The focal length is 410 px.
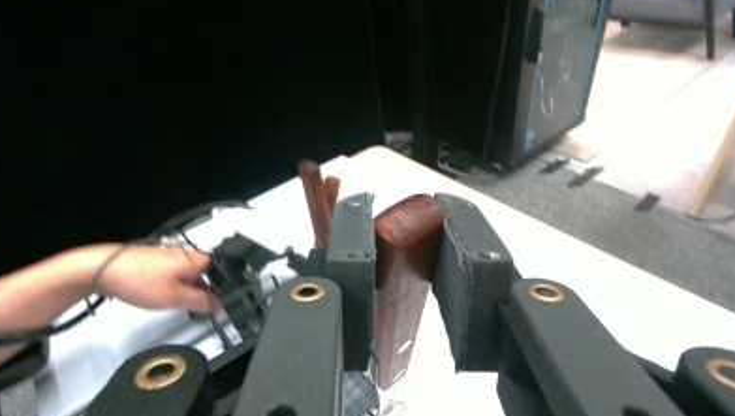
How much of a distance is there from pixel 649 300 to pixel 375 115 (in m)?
1.294

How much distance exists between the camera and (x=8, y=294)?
0.337 m

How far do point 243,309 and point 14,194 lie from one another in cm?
84.2

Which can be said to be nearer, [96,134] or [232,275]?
[232,275]

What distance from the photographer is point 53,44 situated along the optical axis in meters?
0.833

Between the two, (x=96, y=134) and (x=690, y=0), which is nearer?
(x=96, y=134)

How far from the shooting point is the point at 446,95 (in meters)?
1.661

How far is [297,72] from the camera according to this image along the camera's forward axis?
1286mm

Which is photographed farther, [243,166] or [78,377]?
[243,166]

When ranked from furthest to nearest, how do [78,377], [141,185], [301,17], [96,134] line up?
1. [301,17]
2. [141,185]
3. [96,134]
4. [78,377]

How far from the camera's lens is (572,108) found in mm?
1922

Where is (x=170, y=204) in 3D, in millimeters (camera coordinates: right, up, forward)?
(-560, 11, 1159)

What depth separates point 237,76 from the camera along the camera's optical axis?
1146mm

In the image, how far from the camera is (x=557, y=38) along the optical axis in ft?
5.204

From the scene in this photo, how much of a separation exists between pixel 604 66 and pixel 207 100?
106.18 inches

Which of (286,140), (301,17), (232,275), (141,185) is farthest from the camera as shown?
(286,140)

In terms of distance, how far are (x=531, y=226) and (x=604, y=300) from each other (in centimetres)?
15.4

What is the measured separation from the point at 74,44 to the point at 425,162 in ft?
4.472

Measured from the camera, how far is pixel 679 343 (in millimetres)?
387

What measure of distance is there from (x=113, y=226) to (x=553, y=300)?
4.036ft

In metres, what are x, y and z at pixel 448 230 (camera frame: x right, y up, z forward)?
(0.017, -0.005, 0.087)

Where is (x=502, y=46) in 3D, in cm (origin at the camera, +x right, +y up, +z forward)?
(46.6, 55.7, 139.2)

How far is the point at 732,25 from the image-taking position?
300.2 cm
